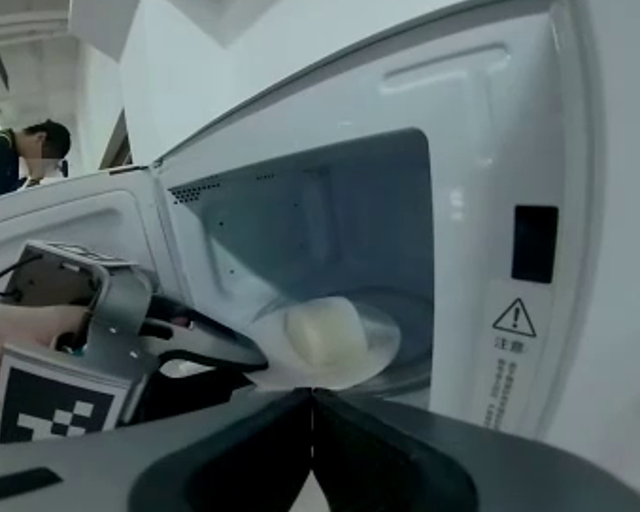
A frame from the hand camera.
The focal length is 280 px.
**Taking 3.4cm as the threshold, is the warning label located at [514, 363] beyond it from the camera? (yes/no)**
Yes

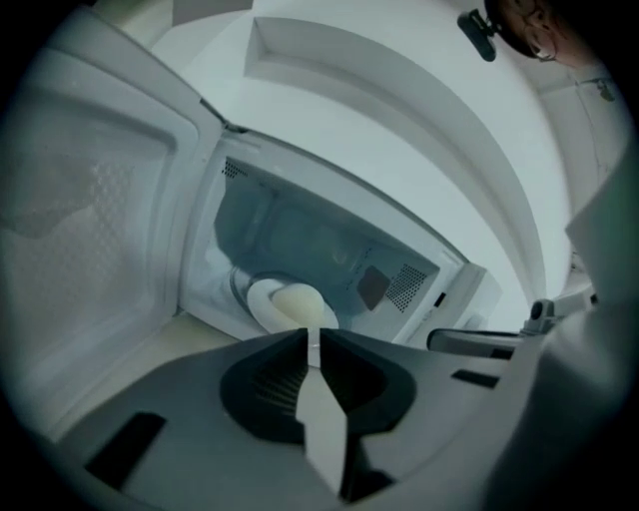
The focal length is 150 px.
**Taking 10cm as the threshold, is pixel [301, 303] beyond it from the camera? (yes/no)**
Yes

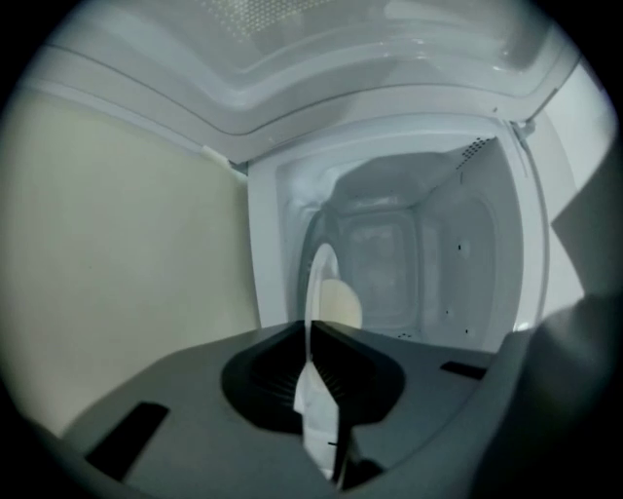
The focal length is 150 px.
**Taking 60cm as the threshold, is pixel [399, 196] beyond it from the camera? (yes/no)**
No

